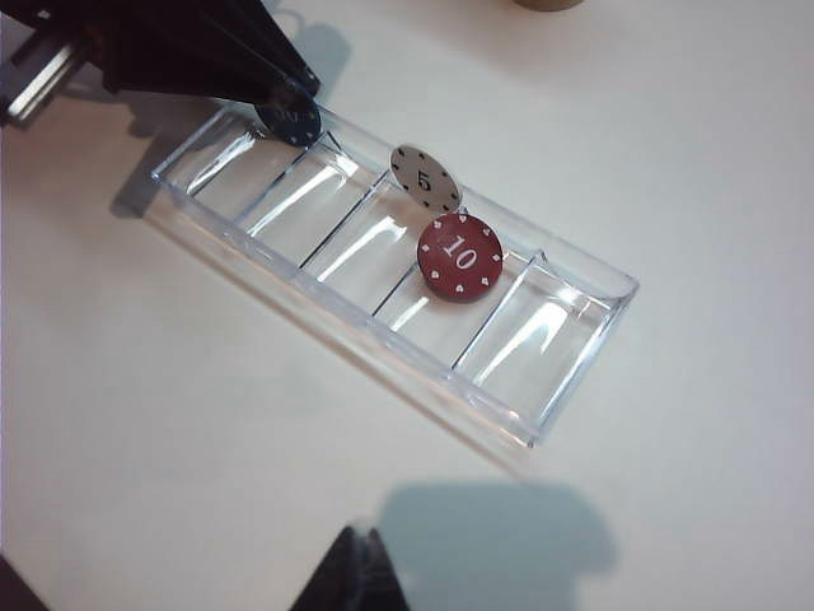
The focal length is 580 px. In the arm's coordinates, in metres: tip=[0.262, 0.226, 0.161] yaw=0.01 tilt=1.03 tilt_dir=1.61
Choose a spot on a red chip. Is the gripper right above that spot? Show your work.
Red chip: at (459, 247)
Going straight down, the gripper lands at: (408, 573)
Gap right in the image: about 0.020 m
Gap up in the image: about 0.128 m
Image right, in the arm's axes = (cos(yaw), sin(yaw)) = (cos(0.01), sin(0.01)) = (1.000, 0.010)
Image up, in the arm's axes = (-sin(yaw), cos(yaw)) = (-0.010, 1.000)
Move = gap right * image right + gap up * image up = 0.020 * (1.000, 0.010) + 0.128 * (-0.010, 1.000) = (0.019, 0.128) m
New position = tip + move = (0.262, 0.226) + (0.019, 0.128) = (0.281, 0.354) m
Length of the move = sqrt(0.019^2 + 0.128^2) = 0.129 m
Lined up (within 0.02 m)? 0.129 >= 0.02, so no
